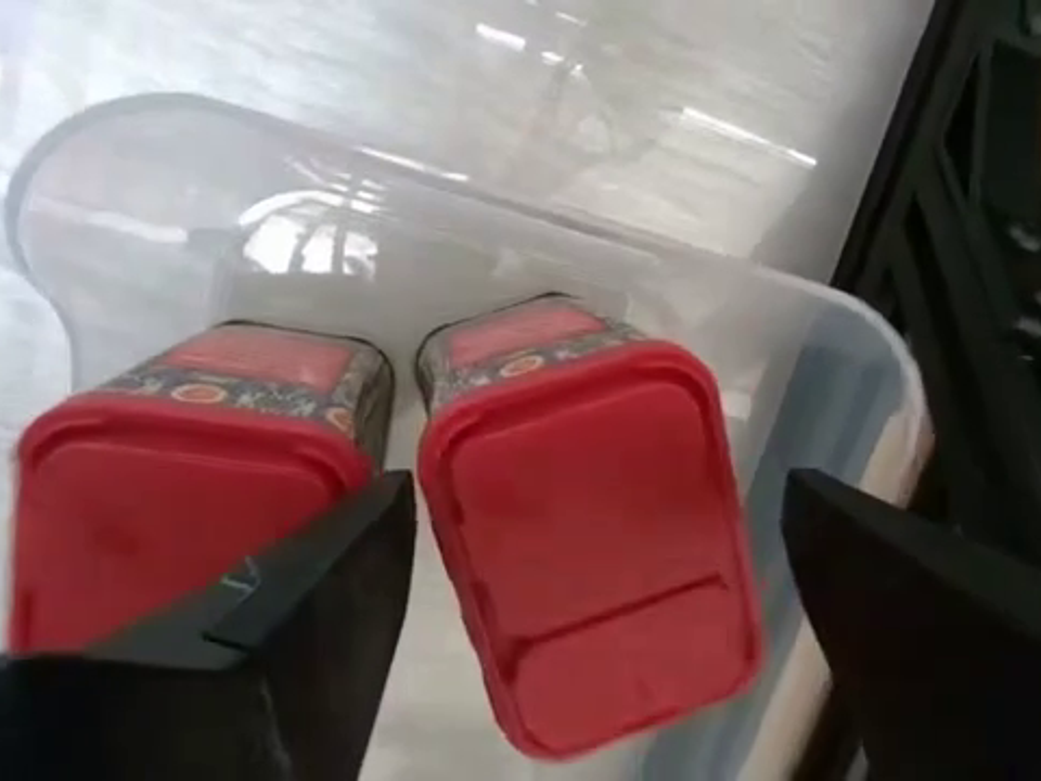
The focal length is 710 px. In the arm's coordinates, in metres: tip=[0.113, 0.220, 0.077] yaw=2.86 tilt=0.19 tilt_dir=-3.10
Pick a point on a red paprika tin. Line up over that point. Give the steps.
Red paprika tin: at (575, 456)
Going straight down, the gripper lands at: (616, 508)
Gap right in the image ~ -0.007 m
Gap up in the image ~ 0.009 m
Image right, in the arm's axes = (cos(yaw), sin(yaw)) = (cos(2.86), sin(2.86)) = (-0.961, 0.278)
Image up, in the arm's axes = (-sin(yaw), cos(yaw)) = (-0.278, -0.961)
Move = gap right * image right + gap up * image up = -0.007 * (-0.961, 0.278) + 0.009 * (-0.278, -0.961) = (0.004, -0.011) m
New position = tip + move = (0.113, 0.220) + (0.004, -0.011) = (0.117, 0.209) m
Distance to move = sqrt(0.004**2 + (-0.011)**2) = 0.012 m
Lined up before the move (within 0.02 m)? 0.012 < 0.02, so yes
